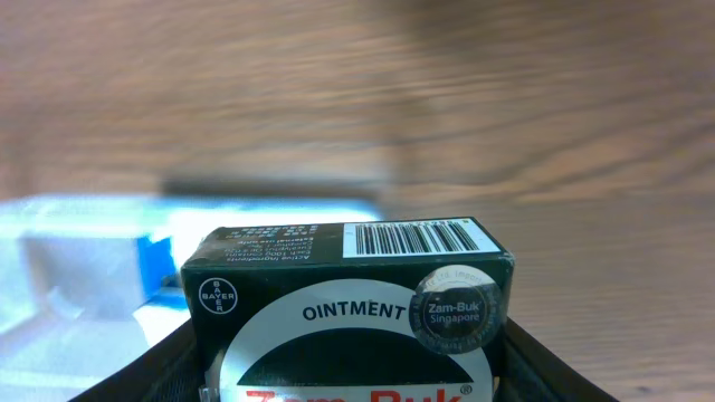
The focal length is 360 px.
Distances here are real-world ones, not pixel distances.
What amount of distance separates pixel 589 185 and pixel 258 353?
0.261 meters

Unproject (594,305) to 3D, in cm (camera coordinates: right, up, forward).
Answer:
(18.1, -8.0, 27.1)

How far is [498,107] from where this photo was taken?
24.6cm

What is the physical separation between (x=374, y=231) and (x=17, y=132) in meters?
0.348

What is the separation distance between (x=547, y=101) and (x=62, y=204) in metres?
0.383

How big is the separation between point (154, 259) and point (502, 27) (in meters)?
0.294

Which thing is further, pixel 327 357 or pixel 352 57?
pixel 352 57

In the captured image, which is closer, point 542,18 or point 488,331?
point 488,331

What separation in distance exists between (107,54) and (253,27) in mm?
113

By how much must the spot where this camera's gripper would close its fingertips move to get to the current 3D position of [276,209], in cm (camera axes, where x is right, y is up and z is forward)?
(-5.9, 2.7, 18.4)

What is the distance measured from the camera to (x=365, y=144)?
0.857 feet

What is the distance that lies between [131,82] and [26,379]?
12.12 inches

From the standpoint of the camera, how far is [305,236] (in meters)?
0.078

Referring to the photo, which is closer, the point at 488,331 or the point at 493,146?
the point at 488,331

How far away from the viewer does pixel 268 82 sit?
25.8cm

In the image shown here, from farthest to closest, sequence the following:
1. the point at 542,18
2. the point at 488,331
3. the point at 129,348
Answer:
the point at 129,348 > the point at 542,18 > the point at 488,331

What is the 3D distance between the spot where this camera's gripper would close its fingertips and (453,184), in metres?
0.187

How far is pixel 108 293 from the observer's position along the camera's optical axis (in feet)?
1.025

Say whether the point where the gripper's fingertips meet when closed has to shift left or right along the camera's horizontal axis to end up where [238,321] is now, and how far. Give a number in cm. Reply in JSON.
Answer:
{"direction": "left", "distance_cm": 2.1}

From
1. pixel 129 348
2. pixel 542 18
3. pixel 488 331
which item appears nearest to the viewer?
pixel 488 331

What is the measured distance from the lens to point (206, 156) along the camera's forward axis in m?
0.275

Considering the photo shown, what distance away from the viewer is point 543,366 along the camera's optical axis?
64mm

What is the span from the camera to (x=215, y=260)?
0.068m

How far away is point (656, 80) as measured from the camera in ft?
0.762

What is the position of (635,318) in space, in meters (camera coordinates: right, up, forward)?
(0.211, -0.090, 0.270)

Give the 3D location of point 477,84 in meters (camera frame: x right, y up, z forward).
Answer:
(0.083, 0.078, 0.244)

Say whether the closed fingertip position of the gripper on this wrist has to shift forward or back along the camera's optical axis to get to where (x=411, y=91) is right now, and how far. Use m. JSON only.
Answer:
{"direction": "forward", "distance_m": 0.155}
